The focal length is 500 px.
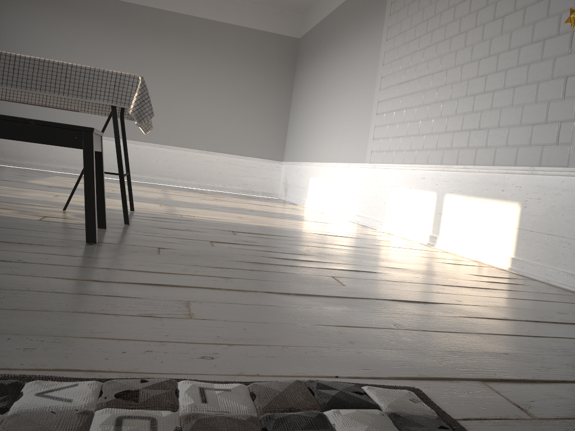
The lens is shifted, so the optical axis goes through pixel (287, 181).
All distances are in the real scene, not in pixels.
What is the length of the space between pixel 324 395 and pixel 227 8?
25.1 ft

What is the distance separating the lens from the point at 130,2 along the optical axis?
7.37 m

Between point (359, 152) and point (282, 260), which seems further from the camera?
point (359, 152)

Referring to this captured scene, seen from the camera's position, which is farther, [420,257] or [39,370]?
[420,257]

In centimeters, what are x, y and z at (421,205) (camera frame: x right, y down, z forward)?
(104, 19, 385)

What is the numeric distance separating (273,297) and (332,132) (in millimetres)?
4634

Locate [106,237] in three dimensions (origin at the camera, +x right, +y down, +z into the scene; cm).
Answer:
(-78, 24, 215)

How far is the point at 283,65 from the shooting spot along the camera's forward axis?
802 centimetres

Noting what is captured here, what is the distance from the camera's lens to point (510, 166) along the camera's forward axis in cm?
291

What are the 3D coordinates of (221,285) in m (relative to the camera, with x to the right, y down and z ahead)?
(-0.21, 0.33, 1.56)

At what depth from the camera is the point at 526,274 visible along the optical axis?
2.68 metres

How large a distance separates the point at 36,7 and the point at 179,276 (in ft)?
22.7

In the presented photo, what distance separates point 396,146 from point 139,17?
4911 millimetres

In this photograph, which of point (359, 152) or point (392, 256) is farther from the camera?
point (359, 152)

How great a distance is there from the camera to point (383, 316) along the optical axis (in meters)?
1.44

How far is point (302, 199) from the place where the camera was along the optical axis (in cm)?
684

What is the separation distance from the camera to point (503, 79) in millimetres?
3066

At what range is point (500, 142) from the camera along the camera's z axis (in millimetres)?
3020

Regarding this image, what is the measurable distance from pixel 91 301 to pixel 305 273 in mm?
916

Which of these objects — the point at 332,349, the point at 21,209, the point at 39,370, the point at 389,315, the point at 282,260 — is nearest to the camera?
the point at 39,370

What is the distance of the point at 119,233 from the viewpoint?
7.55 ft

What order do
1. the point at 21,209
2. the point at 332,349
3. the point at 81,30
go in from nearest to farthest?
the point at 332,349
the point at 21,209
the point at 81,30

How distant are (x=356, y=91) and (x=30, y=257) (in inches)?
170
